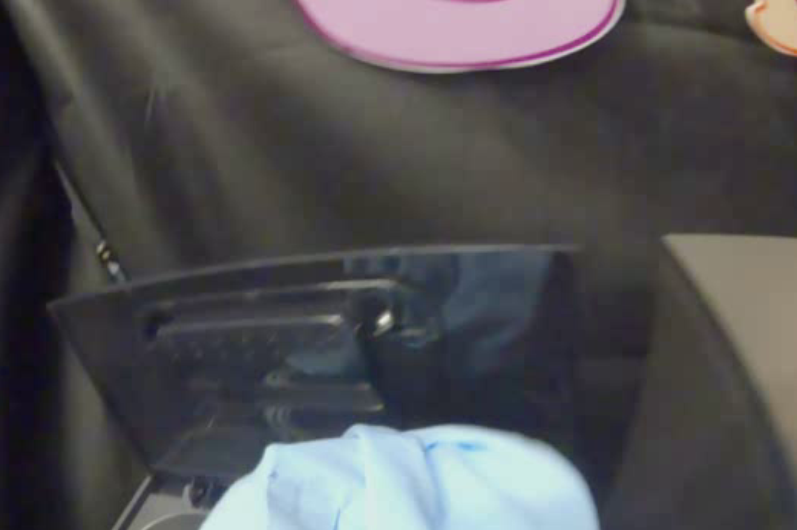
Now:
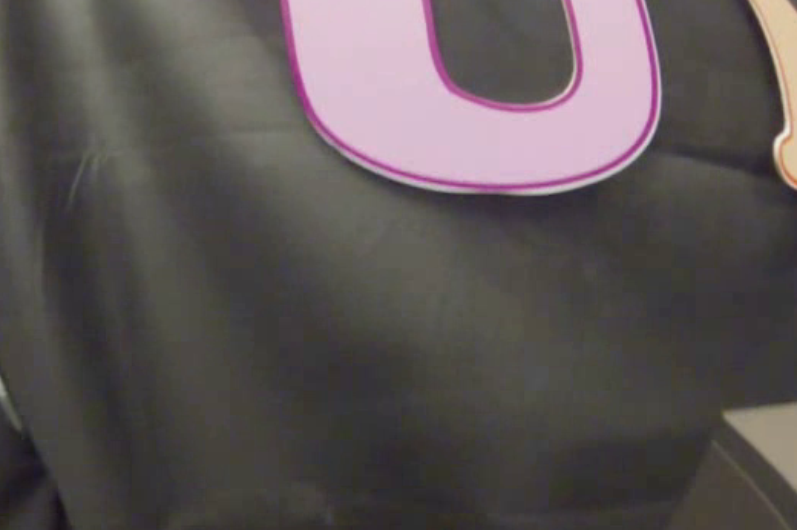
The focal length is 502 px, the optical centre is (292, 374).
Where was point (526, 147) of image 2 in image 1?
[508, 28]
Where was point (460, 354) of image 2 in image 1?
[490, 206]
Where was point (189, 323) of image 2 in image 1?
[265, 203]
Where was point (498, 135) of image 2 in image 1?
[480, 22]
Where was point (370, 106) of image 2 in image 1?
[365, 14]
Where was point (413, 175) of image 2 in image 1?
[418, 63]
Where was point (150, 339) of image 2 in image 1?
[238, 219]
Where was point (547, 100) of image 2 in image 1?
out of view
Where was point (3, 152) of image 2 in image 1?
[85, 99]
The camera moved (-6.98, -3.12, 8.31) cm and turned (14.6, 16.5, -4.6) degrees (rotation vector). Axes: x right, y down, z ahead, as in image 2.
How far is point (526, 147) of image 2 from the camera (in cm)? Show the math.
In image 1: (508, 28)
Lens distortion: too large to triangulate
Estimated depth: about 28.6 cm
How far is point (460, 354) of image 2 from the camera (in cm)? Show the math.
In image 1: (490, 206)
Lens distortion: too large to triangulate
Estimated depth: about 36.5 cm
